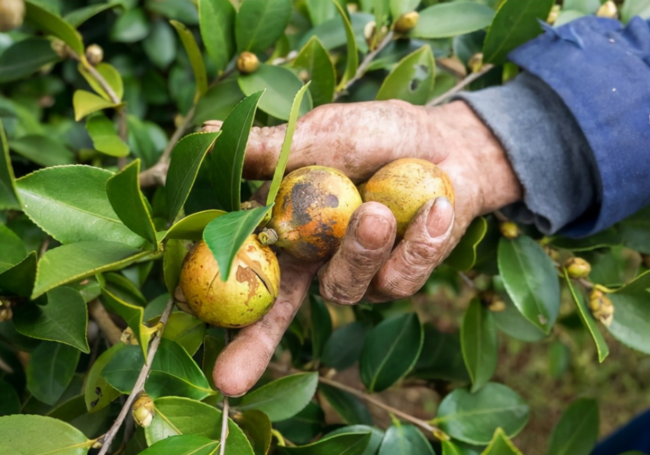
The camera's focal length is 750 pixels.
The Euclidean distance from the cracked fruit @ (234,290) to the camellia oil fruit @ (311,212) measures 0.06 m.
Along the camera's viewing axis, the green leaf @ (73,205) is 0.35 m out.
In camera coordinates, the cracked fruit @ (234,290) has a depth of 0.36 m.
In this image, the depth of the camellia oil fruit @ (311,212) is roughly 0.38 m.
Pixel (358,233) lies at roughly 0.35 m from the camera.
